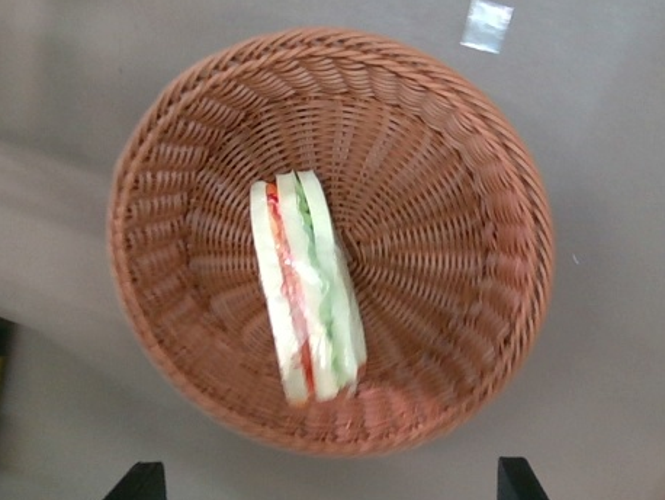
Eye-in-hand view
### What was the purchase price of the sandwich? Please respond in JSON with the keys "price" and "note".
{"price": null, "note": "The price cannot be determined from the photo."}

### Any idea how far the spot at pixel 607,329 is from the spot at pixel 12,237 in centimetres? Answer in JSON.
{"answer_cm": 47.0}

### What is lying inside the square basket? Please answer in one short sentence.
The basket is round rather than square, and a sandwich lies inside it.

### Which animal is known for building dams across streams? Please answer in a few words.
The beaver.

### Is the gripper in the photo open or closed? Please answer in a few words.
The gripper is open.

